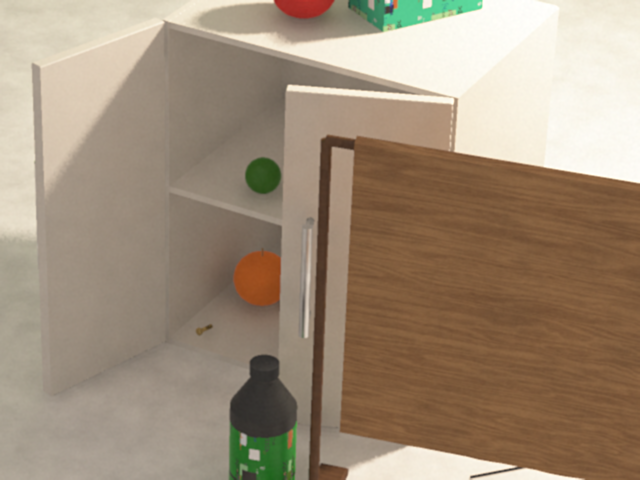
Tell me how far into the scene the bottle at (263, 425) sits, measured from the camera.
Answer:
2.26 meters.
Let me check the distance from the bottle at (263, 425) to the ball at (263, 175).
Answer:
0.32 meters.
Compute the depth of the ball at (263, 175) in camera coordinates.
Answer:
2.45 meters.
Can you tell how far the spot at (209, 344) is from the camera?
Answer:
2.57 meters.
From this vantage point, how far off is the spot at (618, 71)?
Answer:
3.23 meters.
